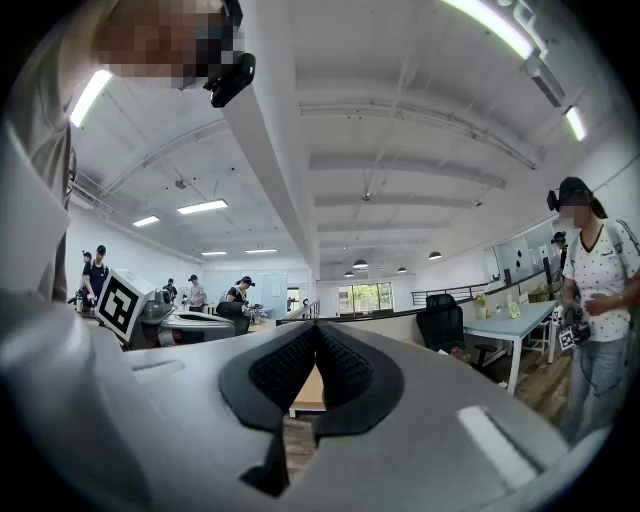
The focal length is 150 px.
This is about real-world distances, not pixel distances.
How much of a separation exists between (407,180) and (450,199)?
2.18 metres

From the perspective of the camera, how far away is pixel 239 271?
6.22 meters

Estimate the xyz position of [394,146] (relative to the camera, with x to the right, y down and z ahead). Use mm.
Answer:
(1441, -1998, 2356)

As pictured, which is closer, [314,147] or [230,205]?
[314,147]

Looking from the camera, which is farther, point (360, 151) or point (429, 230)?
point (429, 230)

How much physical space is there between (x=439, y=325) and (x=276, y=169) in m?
2.04

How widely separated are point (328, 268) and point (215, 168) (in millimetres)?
5649

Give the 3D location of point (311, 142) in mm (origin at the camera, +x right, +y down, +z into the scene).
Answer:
(-126, -1921, 2324)

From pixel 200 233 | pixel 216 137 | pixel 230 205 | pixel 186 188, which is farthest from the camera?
pixel 200 233

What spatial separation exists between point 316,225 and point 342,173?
2.54 meters

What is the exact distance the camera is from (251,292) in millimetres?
6010

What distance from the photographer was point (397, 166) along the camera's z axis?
8.796ft

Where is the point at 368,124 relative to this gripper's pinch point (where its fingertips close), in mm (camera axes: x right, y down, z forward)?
(815, -2113, 1850)

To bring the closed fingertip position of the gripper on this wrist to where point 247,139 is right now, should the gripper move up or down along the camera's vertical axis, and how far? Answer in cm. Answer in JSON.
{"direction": "up", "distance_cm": 78.1}

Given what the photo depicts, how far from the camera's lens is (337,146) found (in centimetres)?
243.3

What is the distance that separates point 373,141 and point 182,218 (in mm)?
6233

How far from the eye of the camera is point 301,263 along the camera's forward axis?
642.3 cm

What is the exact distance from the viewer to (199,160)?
2.33 meters

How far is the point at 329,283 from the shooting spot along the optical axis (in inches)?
267.68

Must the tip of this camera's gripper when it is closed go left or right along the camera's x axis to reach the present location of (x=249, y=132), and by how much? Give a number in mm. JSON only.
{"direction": "left", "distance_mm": 424}

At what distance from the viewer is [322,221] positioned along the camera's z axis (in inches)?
209.64

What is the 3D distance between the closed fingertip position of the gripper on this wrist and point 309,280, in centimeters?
618.6

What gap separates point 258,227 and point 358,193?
3.82 metres

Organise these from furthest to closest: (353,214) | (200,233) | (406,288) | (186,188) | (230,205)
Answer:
(406,288), (200,233), (353,214), (230,205), (186,188)

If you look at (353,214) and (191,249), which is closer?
(353,214)

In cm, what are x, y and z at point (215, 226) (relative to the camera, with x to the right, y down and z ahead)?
(-399.4, -96.8, 515.7)

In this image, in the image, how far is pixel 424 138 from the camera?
6.748 feet
